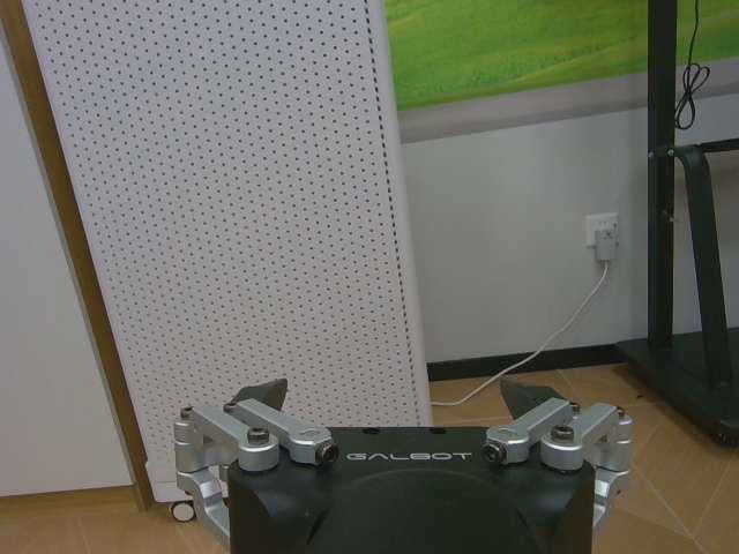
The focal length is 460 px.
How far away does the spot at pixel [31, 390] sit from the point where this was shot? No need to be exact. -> 0.87 m
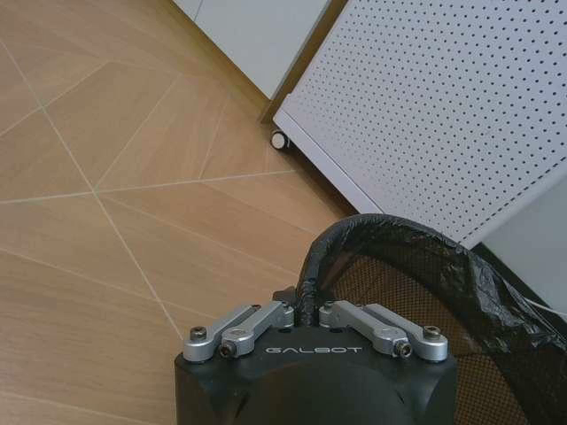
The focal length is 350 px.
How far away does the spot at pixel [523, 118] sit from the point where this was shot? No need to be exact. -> 0.60 m
